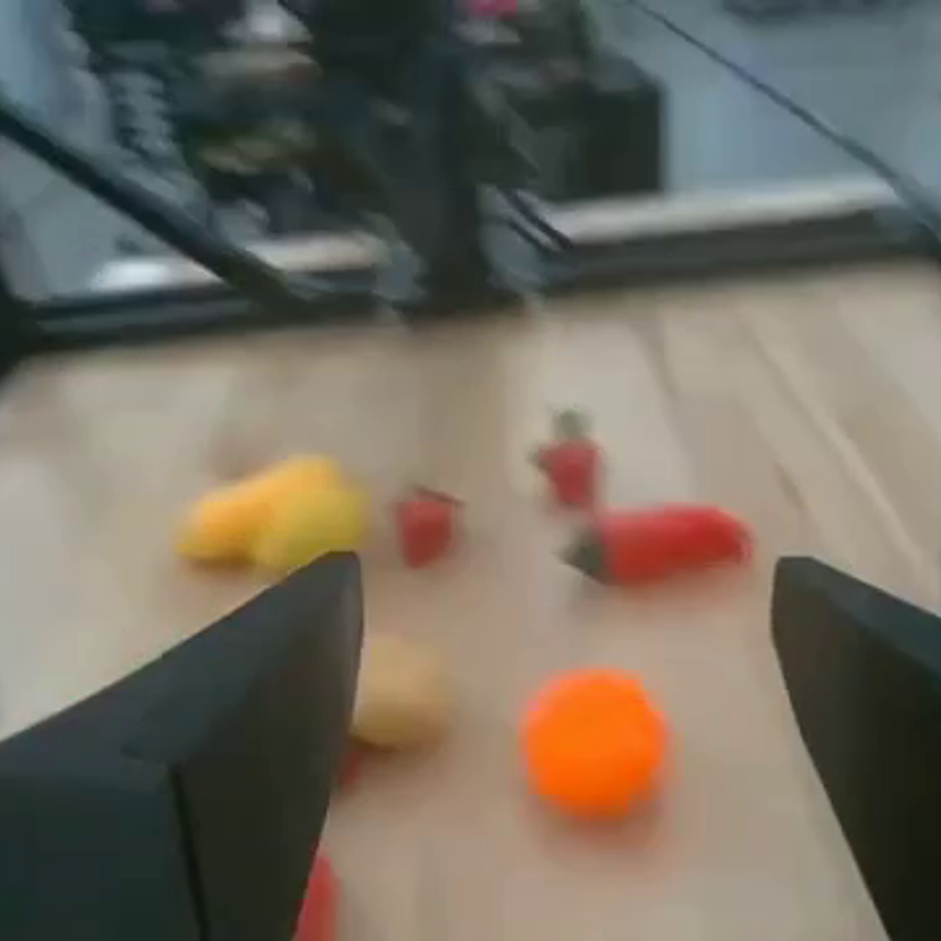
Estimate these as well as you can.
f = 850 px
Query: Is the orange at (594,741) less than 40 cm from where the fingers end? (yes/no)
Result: Yes
